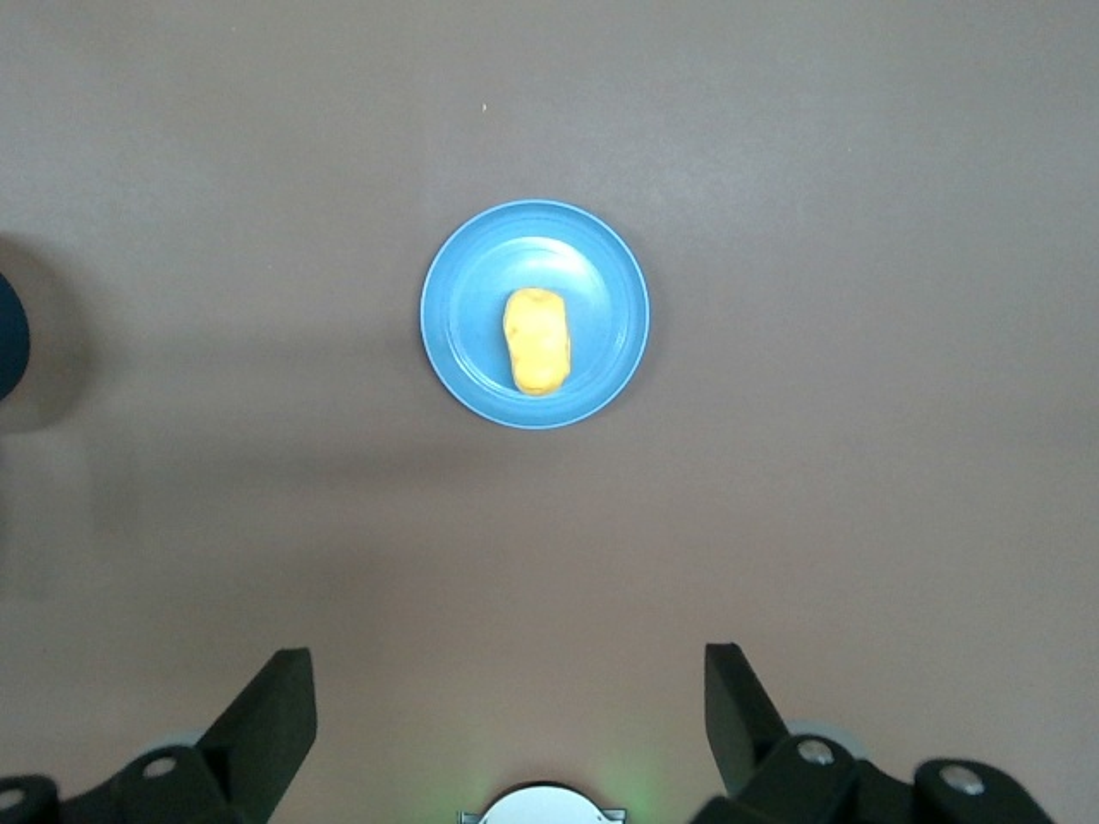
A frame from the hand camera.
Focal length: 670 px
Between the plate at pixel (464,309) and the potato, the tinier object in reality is the potato.
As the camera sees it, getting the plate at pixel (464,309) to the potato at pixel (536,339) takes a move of 0.065 meters right, 0.030 meters down and 0.039 meters back.
